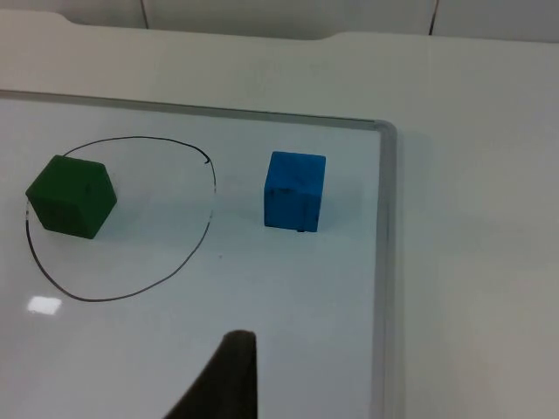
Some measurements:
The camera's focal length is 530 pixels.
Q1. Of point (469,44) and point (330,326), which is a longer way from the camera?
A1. point (469,44)

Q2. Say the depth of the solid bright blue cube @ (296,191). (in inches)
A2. 17.8 in

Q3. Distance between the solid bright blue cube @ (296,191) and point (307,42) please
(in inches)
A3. 13.3 in

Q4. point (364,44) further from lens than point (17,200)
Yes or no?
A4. yes

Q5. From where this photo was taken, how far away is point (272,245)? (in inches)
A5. 18.8 in

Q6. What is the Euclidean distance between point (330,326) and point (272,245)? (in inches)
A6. 3.7 in

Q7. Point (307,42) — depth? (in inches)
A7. 28.0 in

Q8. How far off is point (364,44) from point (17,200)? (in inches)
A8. 18.3 in

